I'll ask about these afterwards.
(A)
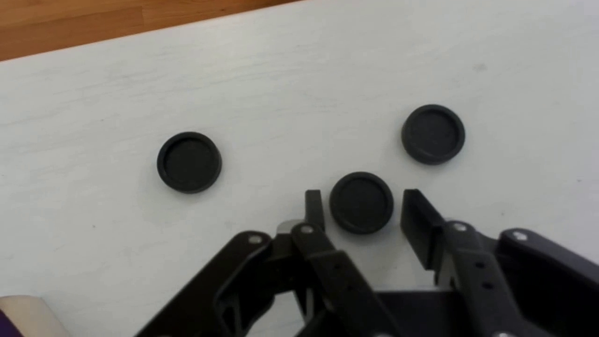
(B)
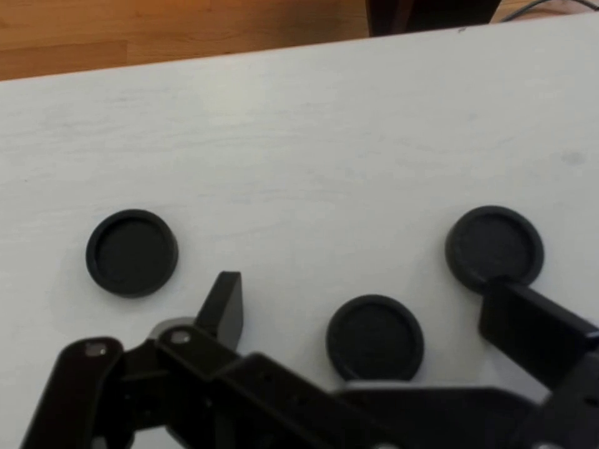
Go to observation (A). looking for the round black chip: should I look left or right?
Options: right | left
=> right
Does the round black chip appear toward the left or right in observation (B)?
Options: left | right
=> right
